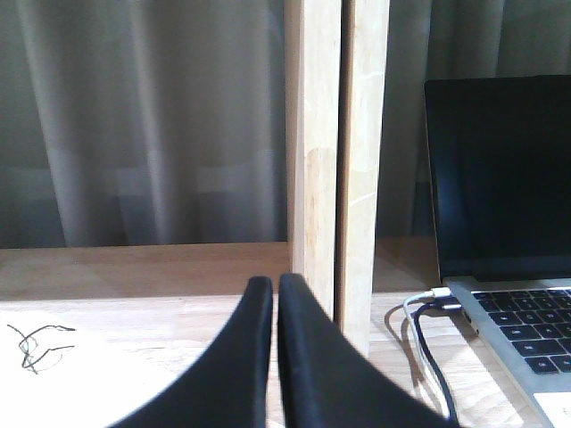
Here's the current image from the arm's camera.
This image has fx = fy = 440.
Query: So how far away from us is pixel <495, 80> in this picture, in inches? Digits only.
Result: 19.4
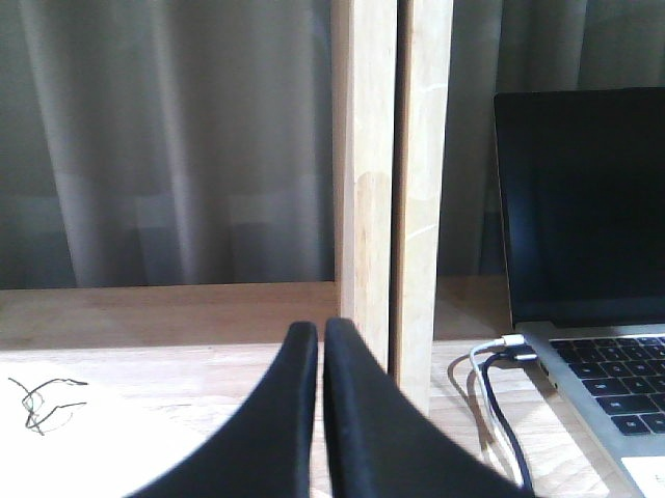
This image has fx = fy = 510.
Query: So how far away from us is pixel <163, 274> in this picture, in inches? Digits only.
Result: 25.1
